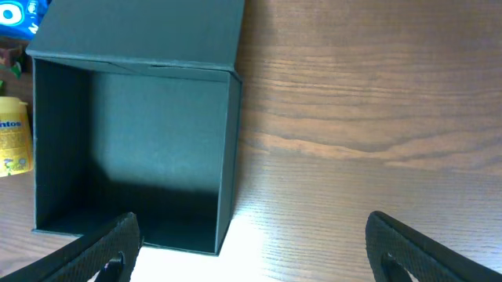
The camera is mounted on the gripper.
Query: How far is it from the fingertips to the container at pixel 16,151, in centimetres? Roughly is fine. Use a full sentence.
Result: Distance from the claw tips to the container at pixel 16,151 is estimated at 35 centimetres.
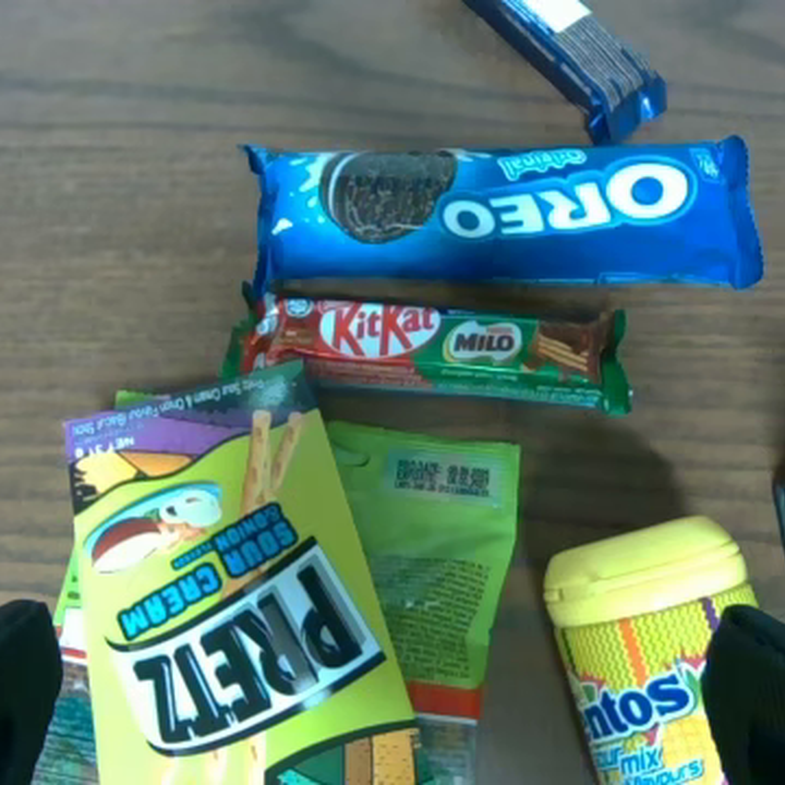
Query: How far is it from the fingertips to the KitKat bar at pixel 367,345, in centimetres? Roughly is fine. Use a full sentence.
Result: Distance from the claw tips to the KitKat bar is estimated at 15 centimetres.
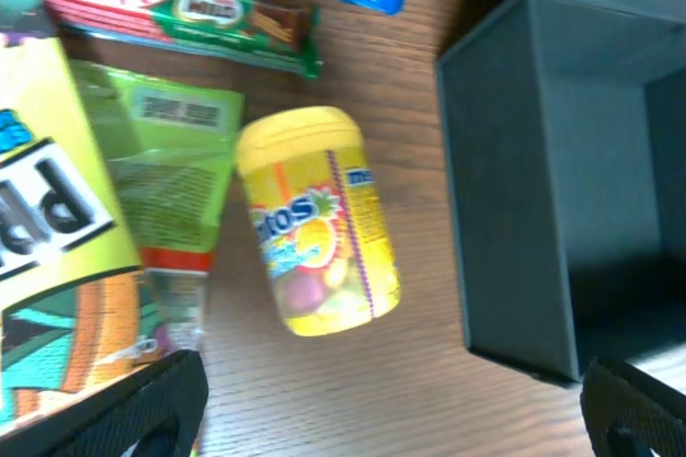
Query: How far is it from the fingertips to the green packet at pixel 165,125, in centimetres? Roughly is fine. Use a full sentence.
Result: Distance from the claw tips to the green packet at pixel 165,125 is estimated at 16 centimetres.
